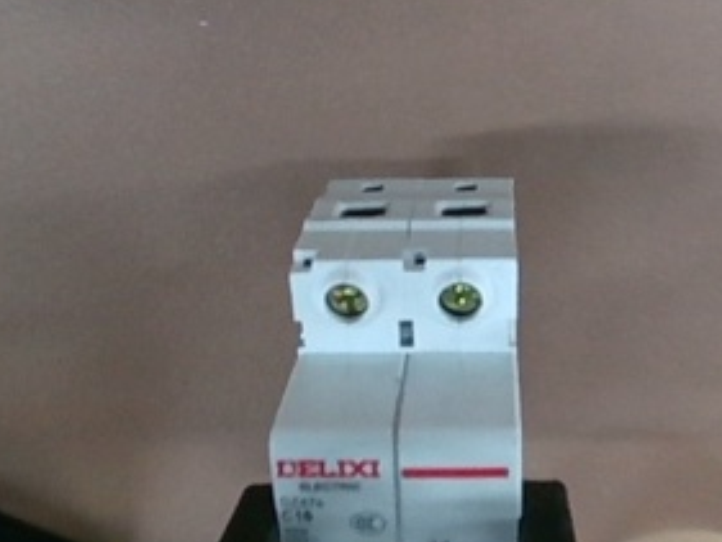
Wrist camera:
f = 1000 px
What's the distance to the circuit breaker at pixel (x=402, y=440) from the camera position?
A: 0.145 metres
B: 0.315 metres
A
What is the distance between the camera and the spot at (x=556, y=260)?
A: 0.221 metres
B: 0.398 metres
A
Which of the spot at (x=656, y=404) or the spot at (x=363, y=265) is the shorter distance from the camera?
A: the spot at (x=363, y=265)
B: the spot at (x=656, y=404)
A
How far does the camera sit from the spot at (x=330, y=73)?
A: 0.211 metres
B: 0.104 metres
A
how about the spot at (x=101, y=196), is it farther than 0.1 metres from the camera
A: Yes
B: No
A
Distance from the circuit breaker at pixel (x=402, y=440) to the spot at (x=363, y=265)?
A: 0.107 metres
B: 0.055 metres
C: 0.029 metres
C
